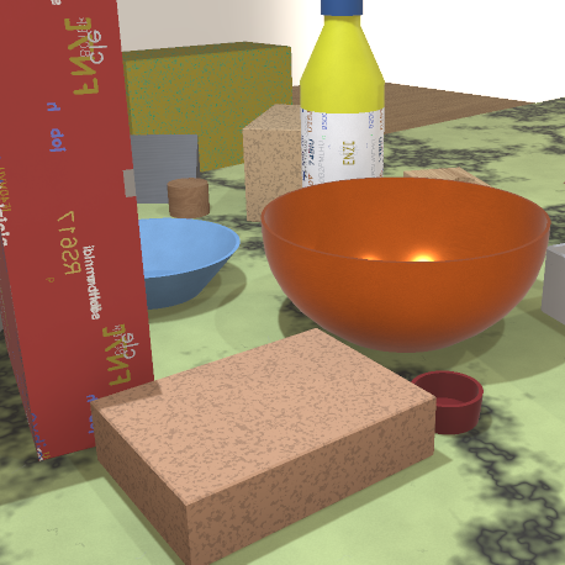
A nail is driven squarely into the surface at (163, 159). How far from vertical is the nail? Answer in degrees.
54
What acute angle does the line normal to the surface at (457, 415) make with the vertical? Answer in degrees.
86
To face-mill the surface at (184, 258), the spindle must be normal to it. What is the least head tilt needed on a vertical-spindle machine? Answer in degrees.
49
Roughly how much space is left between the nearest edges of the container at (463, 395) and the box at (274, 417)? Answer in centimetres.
1.0
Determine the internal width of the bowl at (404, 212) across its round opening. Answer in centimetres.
16.8
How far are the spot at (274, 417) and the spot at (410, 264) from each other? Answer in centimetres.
11.0
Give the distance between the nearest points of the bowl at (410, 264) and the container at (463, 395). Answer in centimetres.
2.5
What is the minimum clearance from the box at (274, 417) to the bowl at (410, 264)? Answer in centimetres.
1.4
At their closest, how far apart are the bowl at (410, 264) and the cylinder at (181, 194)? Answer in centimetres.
19.1
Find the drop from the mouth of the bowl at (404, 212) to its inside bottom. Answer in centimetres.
6.4
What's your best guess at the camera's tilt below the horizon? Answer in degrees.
22
